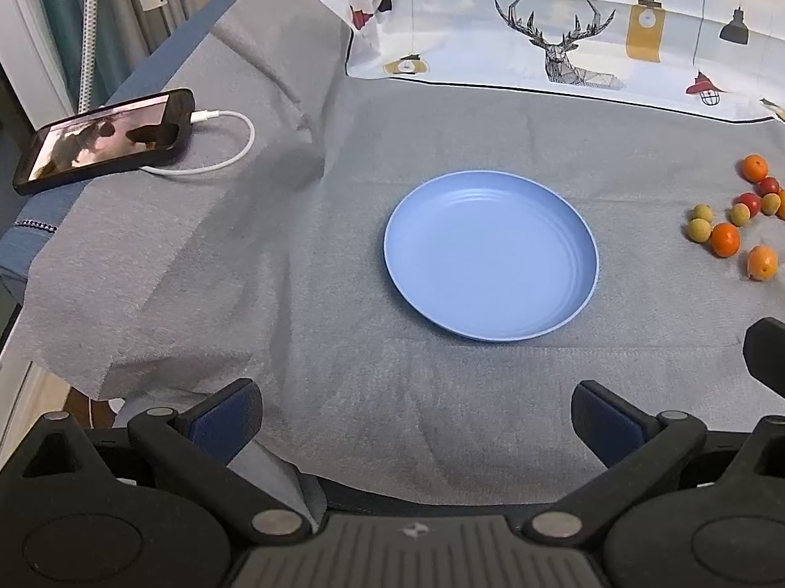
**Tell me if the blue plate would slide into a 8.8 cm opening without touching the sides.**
No

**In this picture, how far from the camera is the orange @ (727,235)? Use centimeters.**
About 43.3 cm

